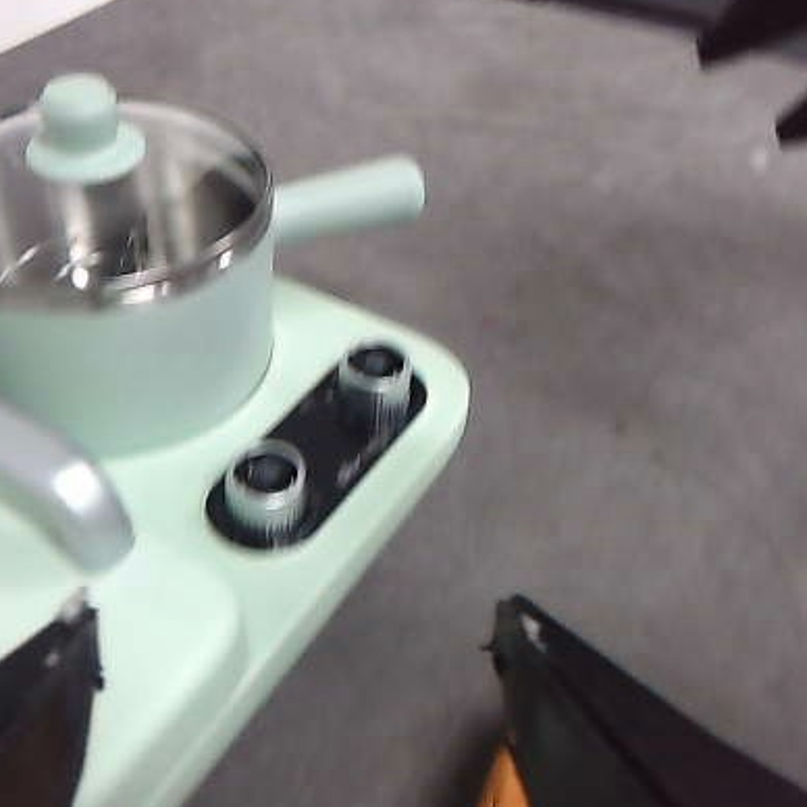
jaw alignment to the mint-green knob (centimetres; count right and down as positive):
(-8.7, -3.6)
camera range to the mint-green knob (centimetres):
38.1
